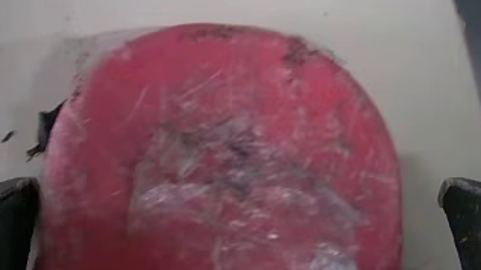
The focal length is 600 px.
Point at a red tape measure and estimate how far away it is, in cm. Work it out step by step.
Pixel: (214, 200)
Endpoints: (42, 198), (401, 209)
Size in the image = √((401 - 42)² + (209 - 198)²) = 359 px
Real size ≈ 5.4 cm
Distance from the camera = focal length × real size / size in the image = 600 × 5.4 / 359 = 9.0 cm
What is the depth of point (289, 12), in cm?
11.6
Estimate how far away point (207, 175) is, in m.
0.088
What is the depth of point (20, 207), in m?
0.093
